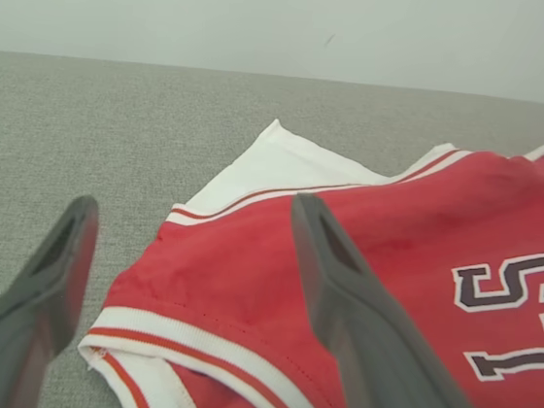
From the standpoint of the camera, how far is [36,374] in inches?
2.85

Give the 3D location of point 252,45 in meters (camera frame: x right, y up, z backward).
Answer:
(-0.027, 0.216, -0.637)

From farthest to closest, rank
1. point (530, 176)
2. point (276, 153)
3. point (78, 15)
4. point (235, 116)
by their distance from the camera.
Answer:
1. point (78, 15)
2. point (235, 116)
3. point (276, 153)
4. point (530, 176)

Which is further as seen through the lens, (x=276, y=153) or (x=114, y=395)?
(x=276, y=153)

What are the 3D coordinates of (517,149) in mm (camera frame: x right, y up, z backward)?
(196, 45, -414)

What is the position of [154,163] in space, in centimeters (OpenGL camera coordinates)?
(-7.3, 2.5, -28.7)

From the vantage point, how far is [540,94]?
772 mm

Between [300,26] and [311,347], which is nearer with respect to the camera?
[311,347]

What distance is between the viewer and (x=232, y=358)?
179 mm

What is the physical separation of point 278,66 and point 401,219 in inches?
18.89

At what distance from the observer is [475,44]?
70.3cm

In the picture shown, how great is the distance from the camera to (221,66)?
2.116 ft

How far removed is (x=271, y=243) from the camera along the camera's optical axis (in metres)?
0.208

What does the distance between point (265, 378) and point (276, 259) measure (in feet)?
0.162

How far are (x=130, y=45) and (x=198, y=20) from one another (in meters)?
0.096

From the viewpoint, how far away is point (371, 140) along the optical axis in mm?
372

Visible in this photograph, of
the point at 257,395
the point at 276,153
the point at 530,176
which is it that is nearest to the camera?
the point at 257,395

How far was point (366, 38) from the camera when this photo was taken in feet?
2.186

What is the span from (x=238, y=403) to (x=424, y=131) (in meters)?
0.304

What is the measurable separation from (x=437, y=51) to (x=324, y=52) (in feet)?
0.527

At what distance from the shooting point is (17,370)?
6.6 centimetres

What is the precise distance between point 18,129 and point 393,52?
544 millimetres

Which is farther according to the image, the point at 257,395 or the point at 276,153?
the point at 276,153
